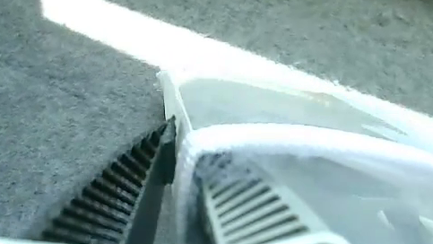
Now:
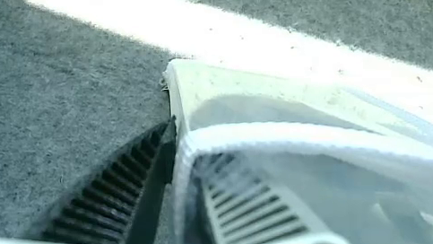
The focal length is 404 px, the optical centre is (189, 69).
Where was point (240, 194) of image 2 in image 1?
moved
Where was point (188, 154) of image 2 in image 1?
moved
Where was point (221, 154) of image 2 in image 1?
moved
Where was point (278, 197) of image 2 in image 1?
on the gripper
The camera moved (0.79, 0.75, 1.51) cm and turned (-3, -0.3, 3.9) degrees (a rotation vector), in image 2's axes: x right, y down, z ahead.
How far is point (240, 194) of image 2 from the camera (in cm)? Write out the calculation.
In image 1: it moved, so can't triangulate
Depth by eye ≈ 9.5 cm
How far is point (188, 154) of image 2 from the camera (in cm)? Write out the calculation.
In image 1: it moved, so can't triangulate
Depth by eye ≈ 10.2 cm
